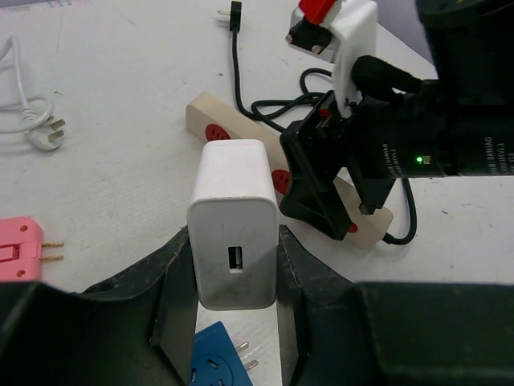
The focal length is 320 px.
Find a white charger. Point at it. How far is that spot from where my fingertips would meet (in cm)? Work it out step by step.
Where the fingertips would meet: pixel (239, 231), depth ≈ 14.9 cm
White charger: pixel (232, 210), depth ≈ 10.7 cm
Forward = object depth − fingertip depth = 10.7 − 14.9 = -4.2 cm
Right of the fingertips ≈ -0.1 cm
Down from the fingertips ≈ -1.2 cm
Distance = √(forward² + right² + down²) = √((-4.2)² + (-0.1)² + (-1.2)²) = 4.4 cm
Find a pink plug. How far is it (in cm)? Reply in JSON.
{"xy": [20, 249], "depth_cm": 25.7}
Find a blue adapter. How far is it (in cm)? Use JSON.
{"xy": [217, 365], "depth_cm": 20.3}
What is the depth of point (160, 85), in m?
0.409
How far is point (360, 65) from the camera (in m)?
0.196
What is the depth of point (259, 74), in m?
0.463
